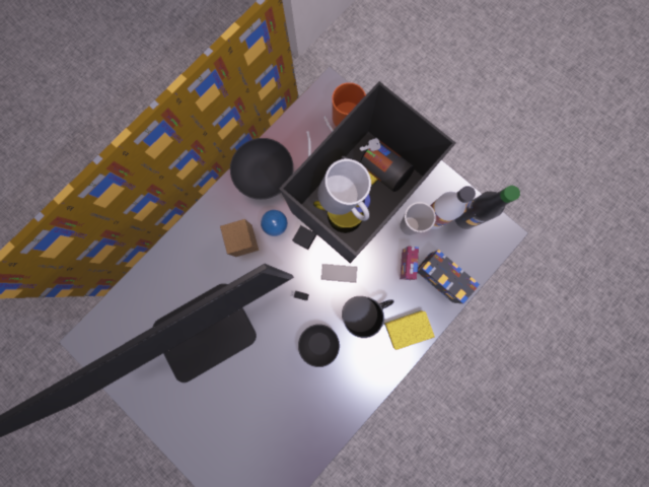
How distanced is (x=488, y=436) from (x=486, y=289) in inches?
24.50

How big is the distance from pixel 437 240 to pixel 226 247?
0.52m

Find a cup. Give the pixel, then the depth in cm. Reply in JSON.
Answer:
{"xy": [418, 218], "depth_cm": 88.0}

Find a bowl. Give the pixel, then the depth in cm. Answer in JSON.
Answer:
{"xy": [318, 345], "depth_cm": 86.2}

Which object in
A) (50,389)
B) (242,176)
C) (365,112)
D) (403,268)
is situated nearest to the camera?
(50,389)

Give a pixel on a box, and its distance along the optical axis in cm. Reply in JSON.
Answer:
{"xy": [239, 237], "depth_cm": 82.5}

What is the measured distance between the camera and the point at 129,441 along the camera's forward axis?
5.041 ft

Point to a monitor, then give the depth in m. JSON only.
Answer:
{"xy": [177, 359], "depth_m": 0.858}

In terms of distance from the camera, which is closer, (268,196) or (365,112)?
(365,112)

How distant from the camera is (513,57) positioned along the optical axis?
1734mm

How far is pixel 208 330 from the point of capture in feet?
2.84

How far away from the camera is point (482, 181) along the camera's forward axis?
1656 millimetres

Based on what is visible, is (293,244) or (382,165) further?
(293,244)

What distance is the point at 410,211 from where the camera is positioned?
33.29 inches

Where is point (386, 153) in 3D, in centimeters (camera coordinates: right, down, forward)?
(14.3, -20.6, 81.4)

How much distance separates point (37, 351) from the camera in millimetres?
1595

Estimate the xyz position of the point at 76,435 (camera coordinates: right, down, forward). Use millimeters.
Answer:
(-1081, 838, 1544)

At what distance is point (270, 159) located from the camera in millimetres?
926

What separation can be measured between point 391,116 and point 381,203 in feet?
0.71

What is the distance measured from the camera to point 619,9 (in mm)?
1755

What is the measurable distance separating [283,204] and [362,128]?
27.2cm
